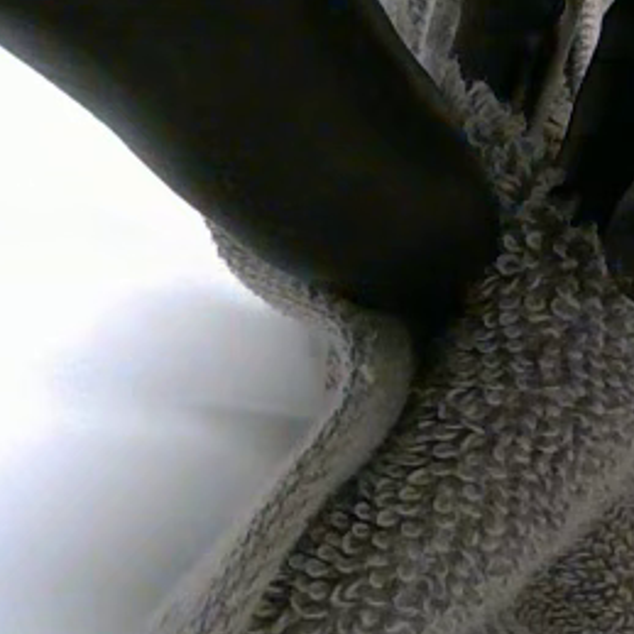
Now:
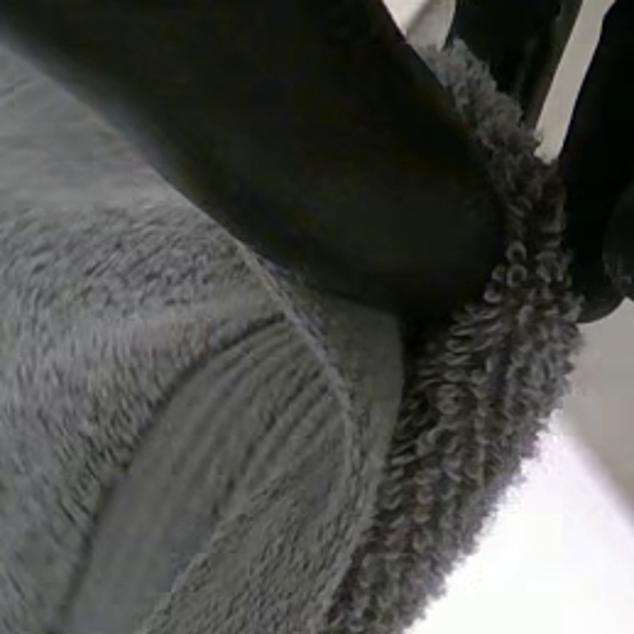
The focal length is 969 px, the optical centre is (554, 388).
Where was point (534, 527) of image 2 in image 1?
out of view
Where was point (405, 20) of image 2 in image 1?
out of view
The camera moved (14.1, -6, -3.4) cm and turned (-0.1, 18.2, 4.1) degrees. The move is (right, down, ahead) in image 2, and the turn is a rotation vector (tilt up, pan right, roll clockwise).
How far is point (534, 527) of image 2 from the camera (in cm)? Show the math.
Match in image 1: out of view, so can't triangulate
Estimated depth ≈ 65.7 cm
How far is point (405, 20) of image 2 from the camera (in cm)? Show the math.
Match in image 1: out of view, so can't triangulate
Estimated depth ≈ 95.0 cm
